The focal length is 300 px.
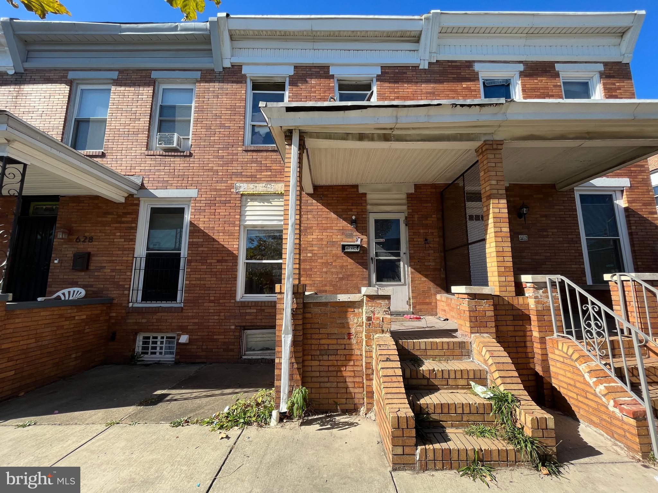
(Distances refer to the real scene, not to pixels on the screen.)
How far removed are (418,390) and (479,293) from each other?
4.99ft

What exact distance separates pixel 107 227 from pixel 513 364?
8041mm

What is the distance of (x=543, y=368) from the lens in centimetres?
392

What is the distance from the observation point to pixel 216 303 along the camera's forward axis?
246 inches

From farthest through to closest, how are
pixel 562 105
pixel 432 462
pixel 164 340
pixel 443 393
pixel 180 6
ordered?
pixel 164 340 → pixel 562 105 → pixel 443 393 → pixel 432 462 → pixel 180 6

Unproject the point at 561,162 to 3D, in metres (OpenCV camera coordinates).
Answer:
(4.28, -1.54, 5.44)

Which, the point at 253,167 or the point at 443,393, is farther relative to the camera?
the point at 253,167

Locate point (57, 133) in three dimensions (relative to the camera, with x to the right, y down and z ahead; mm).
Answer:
(-6327, -2652, 6906)

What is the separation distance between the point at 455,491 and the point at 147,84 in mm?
9282

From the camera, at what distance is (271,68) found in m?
7.11

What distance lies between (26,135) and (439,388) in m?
6.59

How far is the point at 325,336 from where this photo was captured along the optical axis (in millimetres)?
3887

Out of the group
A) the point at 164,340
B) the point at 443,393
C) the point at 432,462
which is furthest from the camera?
the point at 164,340

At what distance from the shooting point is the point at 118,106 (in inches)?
277

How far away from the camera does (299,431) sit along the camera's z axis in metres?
3.37

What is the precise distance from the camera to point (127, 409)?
3902 millimetres

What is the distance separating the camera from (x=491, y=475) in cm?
259

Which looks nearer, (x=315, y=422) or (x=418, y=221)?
(x=315, y=422)

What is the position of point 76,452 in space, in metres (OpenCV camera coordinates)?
(-2.53, 2.07, 2.96)

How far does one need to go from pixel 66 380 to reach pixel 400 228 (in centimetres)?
681

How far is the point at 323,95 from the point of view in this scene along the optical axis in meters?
7.04

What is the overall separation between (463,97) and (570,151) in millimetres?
2967

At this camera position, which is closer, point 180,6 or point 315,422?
point 180,6
